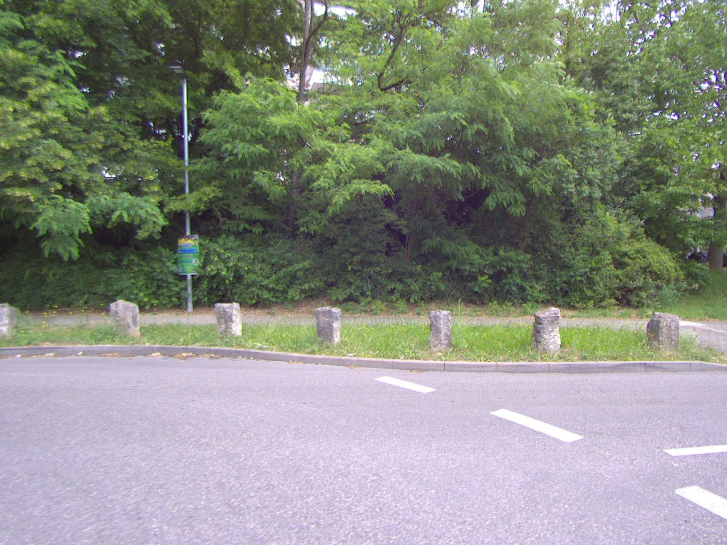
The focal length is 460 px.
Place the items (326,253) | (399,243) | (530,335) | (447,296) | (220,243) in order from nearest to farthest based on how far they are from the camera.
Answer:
(530,335) → (220,243) → (447,296) → (326,253) → (399,243)

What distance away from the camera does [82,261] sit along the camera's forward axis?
480 inches

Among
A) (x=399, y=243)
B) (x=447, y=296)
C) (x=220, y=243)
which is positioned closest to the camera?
(x=220, y=243)

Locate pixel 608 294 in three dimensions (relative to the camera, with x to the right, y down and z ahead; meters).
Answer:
(6.73, 0.58, 12.34)

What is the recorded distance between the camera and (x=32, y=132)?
9.71m

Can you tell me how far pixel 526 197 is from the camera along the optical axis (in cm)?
1243

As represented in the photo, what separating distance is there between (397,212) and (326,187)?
6.63 m

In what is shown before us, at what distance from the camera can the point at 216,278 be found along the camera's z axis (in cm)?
1276

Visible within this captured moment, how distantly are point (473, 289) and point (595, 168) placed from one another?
14.4 feet

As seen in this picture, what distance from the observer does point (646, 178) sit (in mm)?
14525

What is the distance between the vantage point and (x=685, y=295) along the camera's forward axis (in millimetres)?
14204

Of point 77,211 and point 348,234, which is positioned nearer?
point 77,211

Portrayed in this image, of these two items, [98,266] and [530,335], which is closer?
[530,335]

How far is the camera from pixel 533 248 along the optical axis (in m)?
14.3

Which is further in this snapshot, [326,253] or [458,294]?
[326,253]

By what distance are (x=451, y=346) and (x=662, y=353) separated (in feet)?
11.0

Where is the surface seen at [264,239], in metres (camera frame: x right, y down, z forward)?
(-2.96, -0.96, 14.04)

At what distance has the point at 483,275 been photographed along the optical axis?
1276cm

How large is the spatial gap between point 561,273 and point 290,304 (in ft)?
25.2

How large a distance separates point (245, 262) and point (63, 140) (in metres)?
4.67

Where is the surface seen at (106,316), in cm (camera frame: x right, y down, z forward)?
(-556, 93, 1032)

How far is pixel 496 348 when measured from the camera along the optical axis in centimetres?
720

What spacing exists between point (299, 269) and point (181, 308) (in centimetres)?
311
